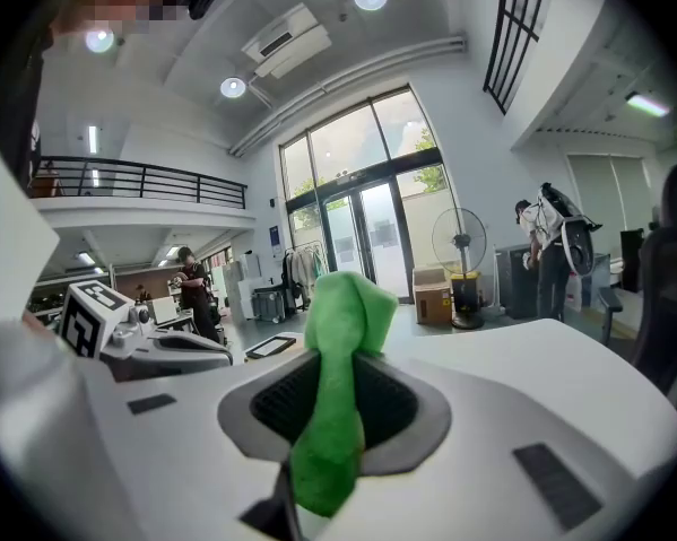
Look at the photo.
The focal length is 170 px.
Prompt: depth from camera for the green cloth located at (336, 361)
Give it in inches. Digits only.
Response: 3.9

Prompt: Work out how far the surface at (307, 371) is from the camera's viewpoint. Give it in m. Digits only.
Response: 0.091

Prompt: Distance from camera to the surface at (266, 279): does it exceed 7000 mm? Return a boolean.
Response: False

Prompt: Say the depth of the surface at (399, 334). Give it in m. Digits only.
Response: 2.104

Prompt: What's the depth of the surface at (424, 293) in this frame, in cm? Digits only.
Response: 217.5

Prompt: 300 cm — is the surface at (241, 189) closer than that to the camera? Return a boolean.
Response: False

